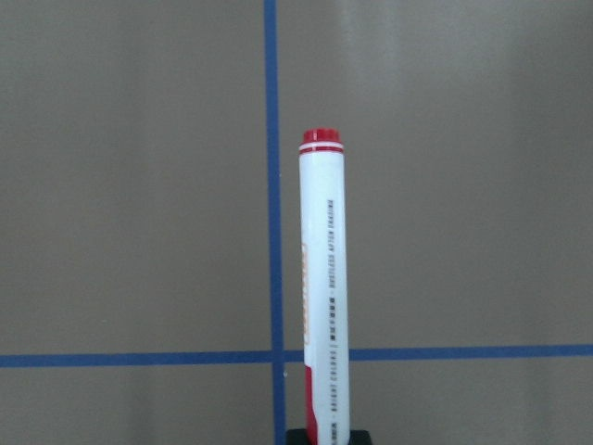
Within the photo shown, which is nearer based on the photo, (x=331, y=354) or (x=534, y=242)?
(x=331, y=354)

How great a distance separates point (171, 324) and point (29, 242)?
0.133 meters

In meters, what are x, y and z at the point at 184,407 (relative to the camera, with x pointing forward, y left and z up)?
(0.353, 0.092, -0.150)

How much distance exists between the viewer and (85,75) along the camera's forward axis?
34.9 centimetres

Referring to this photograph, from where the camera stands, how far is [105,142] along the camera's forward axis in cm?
35.0

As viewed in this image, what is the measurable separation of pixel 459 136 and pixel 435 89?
0.145 ft

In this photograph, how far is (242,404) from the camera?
354 mm

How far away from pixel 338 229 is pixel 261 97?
243mm

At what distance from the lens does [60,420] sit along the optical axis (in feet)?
1.147

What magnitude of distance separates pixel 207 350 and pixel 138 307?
0.066 meters

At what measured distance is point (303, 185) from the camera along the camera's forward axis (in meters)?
0.143

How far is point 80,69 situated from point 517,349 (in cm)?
43.0

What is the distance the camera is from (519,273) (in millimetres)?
362

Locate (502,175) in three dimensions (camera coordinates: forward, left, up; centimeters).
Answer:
(36.2, -17.4, 4.1)

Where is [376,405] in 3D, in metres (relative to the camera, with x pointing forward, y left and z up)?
(0.358, -0.067, -0.151)

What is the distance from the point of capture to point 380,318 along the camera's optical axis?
0.358 metres

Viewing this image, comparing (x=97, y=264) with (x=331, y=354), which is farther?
(x=97, y=264)

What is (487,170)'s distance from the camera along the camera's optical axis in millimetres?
362

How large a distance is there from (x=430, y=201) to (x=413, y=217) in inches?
0.76

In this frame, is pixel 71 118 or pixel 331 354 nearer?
pixel 331 354

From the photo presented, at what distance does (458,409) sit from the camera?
0.361m
